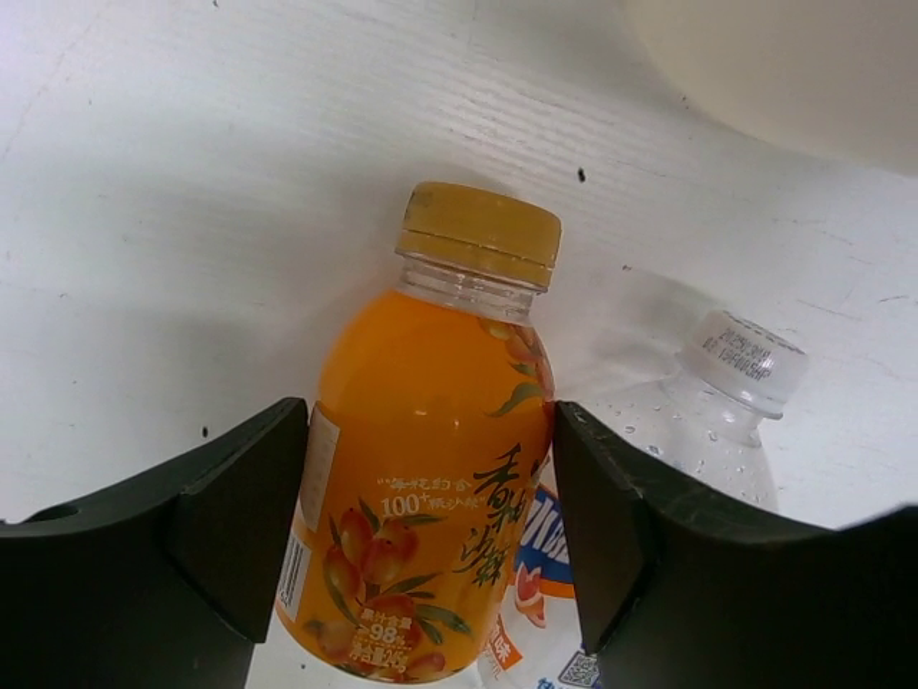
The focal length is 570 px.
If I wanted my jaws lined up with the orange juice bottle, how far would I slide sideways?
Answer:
Right 0.2 cm.
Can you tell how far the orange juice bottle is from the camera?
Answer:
Around 12.1 cm.
